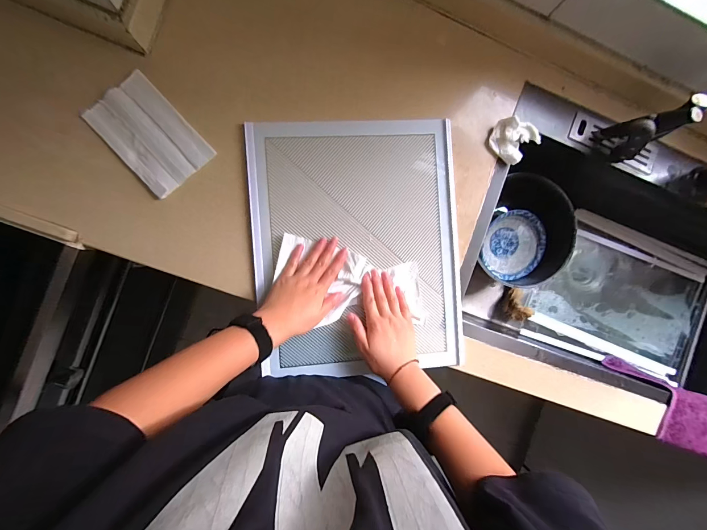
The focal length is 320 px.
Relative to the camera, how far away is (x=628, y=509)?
0.901 m

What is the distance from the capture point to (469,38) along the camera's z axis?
546mm

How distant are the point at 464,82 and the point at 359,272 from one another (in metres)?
0.380

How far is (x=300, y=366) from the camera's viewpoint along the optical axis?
0.505m

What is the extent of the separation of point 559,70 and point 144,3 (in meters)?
0.668

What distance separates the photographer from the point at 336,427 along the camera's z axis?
331mm

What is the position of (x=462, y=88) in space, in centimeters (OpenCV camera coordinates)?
(18.9, -30.6, 56.4)

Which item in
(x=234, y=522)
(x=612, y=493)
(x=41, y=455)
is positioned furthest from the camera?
(x=612, y=493)

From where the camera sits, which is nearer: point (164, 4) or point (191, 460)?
point (191, 460)

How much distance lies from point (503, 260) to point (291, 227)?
506 millimetres

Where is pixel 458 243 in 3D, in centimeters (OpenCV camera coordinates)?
(17.6, -3.6, 54.4)

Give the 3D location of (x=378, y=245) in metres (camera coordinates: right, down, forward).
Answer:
(0.041, -0.032, 0.527)

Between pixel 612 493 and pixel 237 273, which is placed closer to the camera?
pixel 237 273

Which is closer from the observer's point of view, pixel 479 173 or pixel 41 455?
pixel 41 455

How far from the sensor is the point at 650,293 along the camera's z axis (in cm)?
81.4

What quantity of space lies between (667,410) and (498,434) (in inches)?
26.77

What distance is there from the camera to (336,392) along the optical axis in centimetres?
43.1

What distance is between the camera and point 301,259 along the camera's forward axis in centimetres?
50.0

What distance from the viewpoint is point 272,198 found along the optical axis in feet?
1.670

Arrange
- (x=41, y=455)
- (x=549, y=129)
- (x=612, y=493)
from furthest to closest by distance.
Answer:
(x=612, y=493), (x=549, y=129), (x=41, y=455)

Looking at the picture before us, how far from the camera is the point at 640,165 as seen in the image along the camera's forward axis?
23.47 inches

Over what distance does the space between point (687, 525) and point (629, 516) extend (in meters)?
0.127

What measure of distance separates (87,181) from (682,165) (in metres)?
1.019
